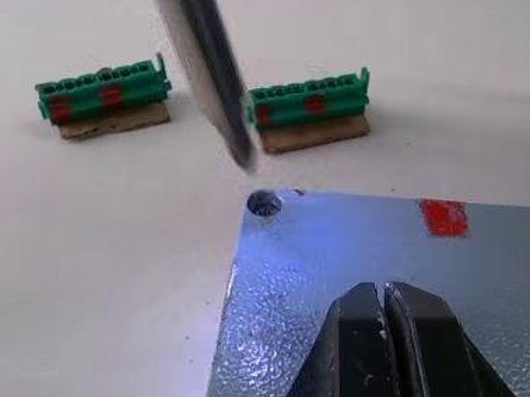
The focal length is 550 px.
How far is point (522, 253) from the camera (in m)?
0.118
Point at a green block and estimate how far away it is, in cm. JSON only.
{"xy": [337, 95], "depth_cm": 21.2}
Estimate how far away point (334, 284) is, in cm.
11.2
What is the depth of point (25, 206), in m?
0.191
